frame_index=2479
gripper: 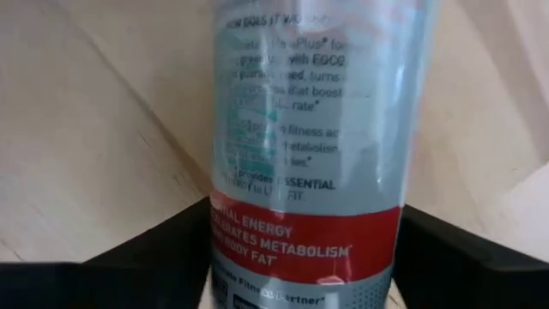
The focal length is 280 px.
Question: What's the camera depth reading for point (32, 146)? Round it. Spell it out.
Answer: Four inches

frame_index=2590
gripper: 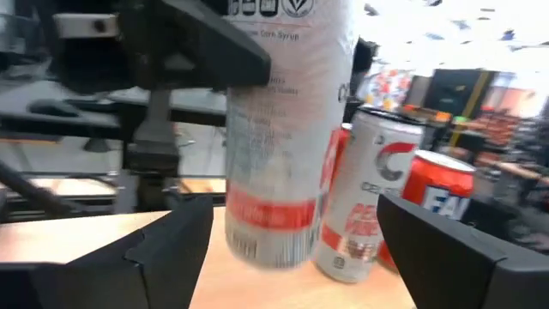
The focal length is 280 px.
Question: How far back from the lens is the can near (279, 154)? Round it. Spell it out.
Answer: Five inches

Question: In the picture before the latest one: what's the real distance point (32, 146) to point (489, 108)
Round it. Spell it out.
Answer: Eight inches

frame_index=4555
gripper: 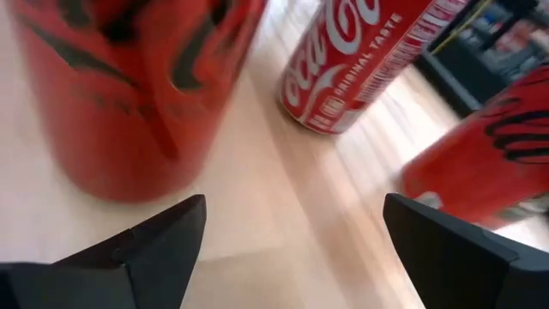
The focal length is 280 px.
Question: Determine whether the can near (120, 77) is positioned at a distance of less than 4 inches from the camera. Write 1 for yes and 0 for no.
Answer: 1

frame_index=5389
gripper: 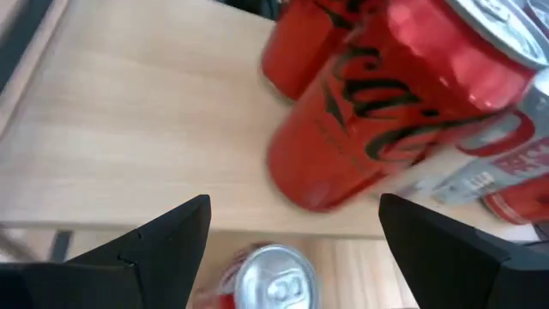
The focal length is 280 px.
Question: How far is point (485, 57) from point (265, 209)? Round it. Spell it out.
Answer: Five inches

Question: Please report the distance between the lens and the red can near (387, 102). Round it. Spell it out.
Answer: Four inches

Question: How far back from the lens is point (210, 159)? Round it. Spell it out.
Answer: Six inches

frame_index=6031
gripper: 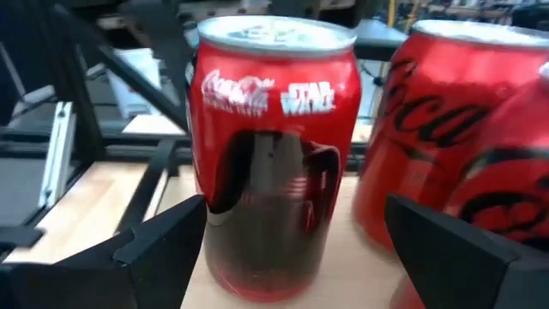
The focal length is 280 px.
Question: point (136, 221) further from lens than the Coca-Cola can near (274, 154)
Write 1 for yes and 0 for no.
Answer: 1

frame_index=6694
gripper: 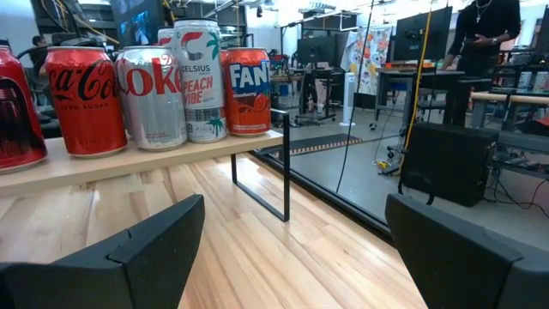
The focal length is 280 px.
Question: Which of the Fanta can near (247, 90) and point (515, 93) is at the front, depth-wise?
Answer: The Fanta can near (247, 90)

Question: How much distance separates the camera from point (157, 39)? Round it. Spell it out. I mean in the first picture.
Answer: Four inches

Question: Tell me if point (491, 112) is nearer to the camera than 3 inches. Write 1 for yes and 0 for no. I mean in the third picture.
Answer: 0

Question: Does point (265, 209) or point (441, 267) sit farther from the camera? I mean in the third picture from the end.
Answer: Point (265, 209)

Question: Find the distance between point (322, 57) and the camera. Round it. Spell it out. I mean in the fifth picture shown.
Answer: Three inches

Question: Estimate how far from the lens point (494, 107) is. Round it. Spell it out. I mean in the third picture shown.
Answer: Six inches

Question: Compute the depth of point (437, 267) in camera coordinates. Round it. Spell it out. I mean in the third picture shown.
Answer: Three inches

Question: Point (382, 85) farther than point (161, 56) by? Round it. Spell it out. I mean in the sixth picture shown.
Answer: One hundred sixty-seven inches

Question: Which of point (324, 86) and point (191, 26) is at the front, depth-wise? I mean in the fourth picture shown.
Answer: Point (324, 86)

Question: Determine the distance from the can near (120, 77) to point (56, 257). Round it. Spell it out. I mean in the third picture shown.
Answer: Three inches

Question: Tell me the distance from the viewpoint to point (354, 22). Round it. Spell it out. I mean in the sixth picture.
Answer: One hundred ninety-six inches

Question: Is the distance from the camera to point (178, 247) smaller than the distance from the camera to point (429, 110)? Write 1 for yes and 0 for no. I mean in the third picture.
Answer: 1

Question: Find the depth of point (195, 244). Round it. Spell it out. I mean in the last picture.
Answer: Four inches

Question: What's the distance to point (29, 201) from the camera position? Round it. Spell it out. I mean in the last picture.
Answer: Twenty inches

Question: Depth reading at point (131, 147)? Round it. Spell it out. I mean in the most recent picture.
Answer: Fourteen inches

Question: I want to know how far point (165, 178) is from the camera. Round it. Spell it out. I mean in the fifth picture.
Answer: Seven inches

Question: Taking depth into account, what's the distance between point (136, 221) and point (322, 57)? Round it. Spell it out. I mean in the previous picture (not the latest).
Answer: Five inches

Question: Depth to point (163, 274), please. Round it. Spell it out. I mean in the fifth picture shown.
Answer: Three inches

